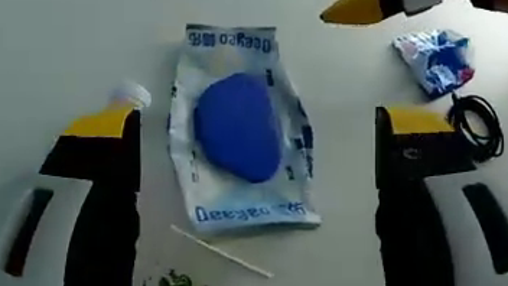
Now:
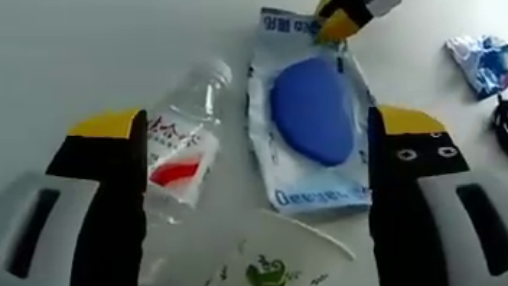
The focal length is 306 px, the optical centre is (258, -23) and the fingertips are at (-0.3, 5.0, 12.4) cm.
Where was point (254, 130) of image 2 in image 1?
[175, 149]
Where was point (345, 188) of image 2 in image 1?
[269, 205]
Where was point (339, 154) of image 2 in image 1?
[265, 170]
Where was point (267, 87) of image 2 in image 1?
[191, 105]
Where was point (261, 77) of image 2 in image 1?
[185, 95]
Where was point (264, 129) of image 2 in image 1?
[187, 147]
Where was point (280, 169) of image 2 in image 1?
[200, 187]
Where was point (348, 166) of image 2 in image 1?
[275, 182]
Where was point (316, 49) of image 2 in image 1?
[245, 63]
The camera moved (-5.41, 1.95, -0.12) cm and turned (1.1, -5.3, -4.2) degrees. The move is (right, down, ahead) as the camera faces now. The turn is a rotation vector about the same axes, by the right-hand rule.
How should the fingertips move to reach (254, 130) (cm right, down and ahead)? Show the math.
In image 1: (175, 149)
Lens distortion: too large to triangulate
Depth by eye ~ 21.8 cm
Right of the camera ~ -0.3 cm
Down from the camera ~ 12.0 cm
Offset = (right, down, depth) - fingertips = (-0.3, 12.0, 21.8) - (-0.3, 5.0, 12.4) = (0.0, 7.0, 9.4) cm
Would the fingertips close on that exact spot? no
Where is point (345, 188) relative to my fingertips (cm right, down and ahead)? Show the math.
In image 1: (269, 205)
Lens distortion: too large to triangulate
Depth by eye ~ 18.8 cm
Right of the camera ~ 6.8 cm
Down from the camera ~ 16.3 cm
Offset = (right, down, depth) - fingertips = (6.8, 16.3, 18.8) - (-0.3, 5.0, 12.4) = (7.1, 11.3, 6.4) cm
Would the fingertips close on that exact spot? no
